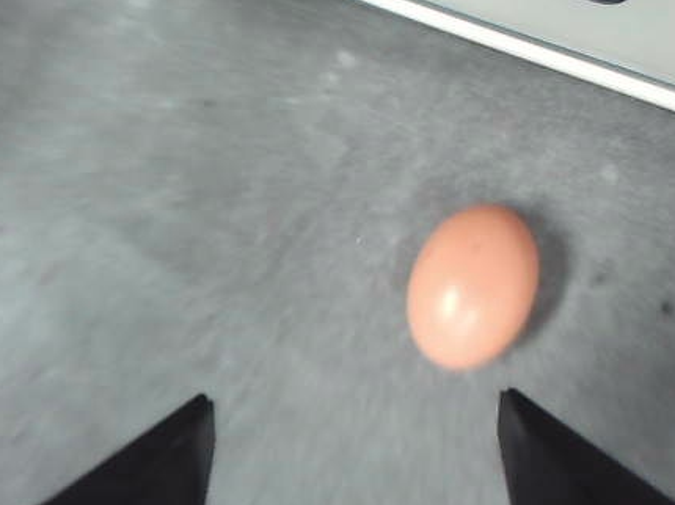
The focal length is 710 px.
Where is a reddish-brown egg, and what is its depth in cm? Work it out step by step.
Pixel: (471, 286)
Edge pixels: (473, 206), (473, 367)
Size in pixels = 367 - 206 = 161 px
Physical size ≈ 5.6 cm
Distance = focal length · physical size / size in pixels = 710 · 5.6 / 161 = 24.7 cm
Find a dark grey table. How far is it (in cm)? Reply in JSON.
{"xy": [77, 185], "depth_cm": 33.6}
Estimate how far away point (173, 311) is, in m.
0.302
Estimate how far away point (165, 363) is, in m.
0.296
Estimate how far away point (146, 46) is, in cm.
35.1
